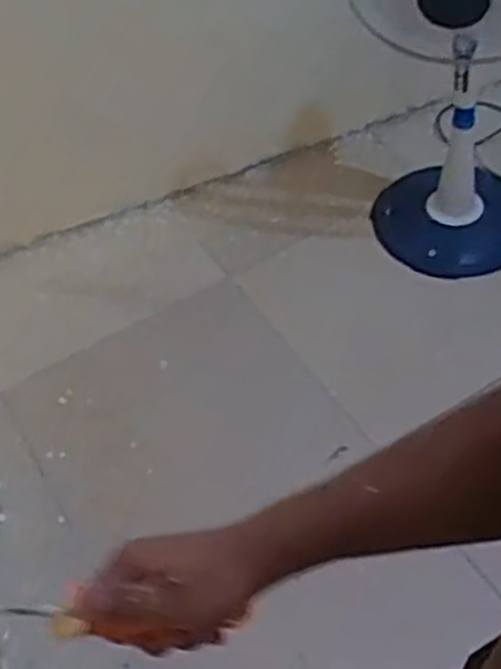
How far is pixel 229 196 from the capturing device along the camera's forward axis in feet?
7.111

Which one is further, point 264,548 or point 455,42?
point 455,42

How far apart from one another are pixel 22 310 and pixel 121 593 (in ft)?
5.431

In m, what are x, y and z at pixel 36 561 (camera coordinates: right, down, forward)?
(-0.422, 0.445, 1.744)

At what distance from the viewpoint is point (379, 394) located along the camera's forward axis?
1900 mm

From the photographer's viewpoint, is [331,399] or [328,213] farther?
[328,213]

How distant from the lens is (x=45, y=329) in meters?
2.050

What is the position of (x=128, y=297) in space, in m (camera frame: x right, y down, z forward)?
(-0.292, -0.088, 2.094)

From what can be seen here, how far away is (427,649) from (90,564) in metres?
0.675

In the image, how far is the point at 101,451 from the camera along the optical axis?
1891 millimetres

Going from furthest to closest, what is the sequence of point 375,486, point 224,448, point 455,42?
point 224,448 > point 455,42 > point 375,486

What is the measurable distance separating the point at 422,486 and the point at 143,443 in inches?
55.46

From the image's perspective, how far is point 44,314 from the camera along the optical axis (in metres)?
2.092

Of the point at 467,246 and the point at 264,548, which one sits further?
the point at 467,246

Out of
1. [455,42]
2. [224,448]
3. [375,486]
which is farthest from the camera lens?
[224,448]

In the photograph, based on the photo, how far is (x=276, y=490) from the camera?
72.71 inches

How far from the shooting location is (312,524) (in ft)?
1.744

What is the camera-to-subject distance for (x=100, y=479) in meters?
1.860

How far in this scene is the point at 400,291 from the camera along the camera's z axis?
1.964 meters

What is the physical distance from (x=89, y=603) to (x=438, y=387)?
145.7 cm

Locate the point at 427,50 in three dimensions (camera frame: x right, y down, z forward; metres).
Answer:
(0.338, -0.543, 1.676)

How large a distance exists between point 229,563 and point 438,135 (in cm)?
177.3

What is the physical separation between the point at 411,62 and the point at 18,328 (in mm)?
1063
